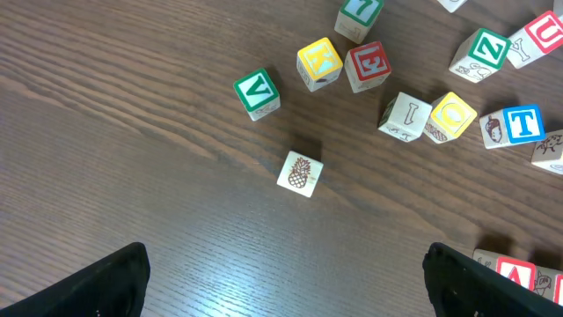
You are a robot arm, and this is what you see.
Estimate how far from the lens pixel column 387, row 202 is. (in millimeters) 258 millimetres
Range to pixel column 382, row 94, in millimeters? 269 millimetres
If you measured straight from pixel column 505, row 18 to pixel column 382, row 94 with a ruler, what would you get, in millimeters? 145 millimetres
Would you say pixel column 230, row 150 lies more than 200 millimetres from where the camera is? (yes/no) yes
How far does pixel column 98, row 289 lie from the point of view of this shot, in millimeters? 76 millimetres
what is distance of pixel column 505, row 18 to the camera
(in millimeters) 275 millimetres
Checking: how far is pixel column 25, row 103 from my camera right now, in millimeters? 276 millimetres
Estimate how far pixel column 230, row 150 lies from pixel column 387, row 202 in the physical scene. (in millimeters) 151 millimetres
